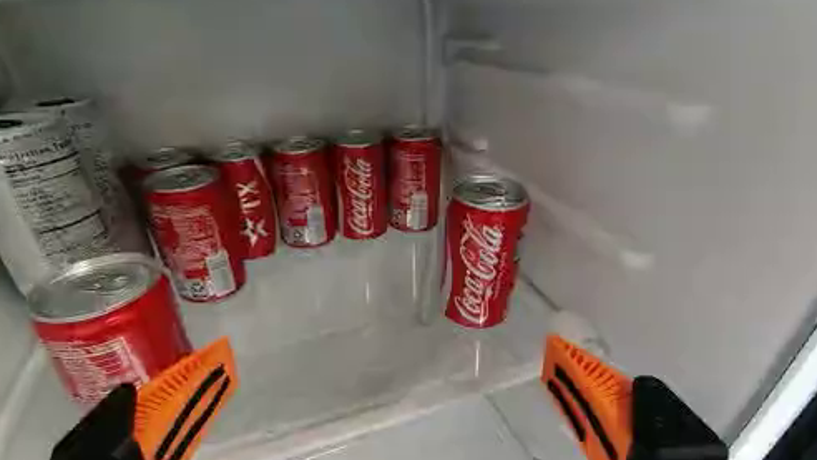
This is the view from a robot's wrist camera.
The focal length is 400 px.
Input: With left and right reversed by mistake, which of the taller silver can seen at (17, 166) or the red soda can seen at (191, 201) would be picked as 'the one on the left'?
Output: the red soda can
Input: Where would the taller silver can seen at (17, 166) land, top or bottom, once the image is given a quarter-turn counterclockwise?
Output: bottom
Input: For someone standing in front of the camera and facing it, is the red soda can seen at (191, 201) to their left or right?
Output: right
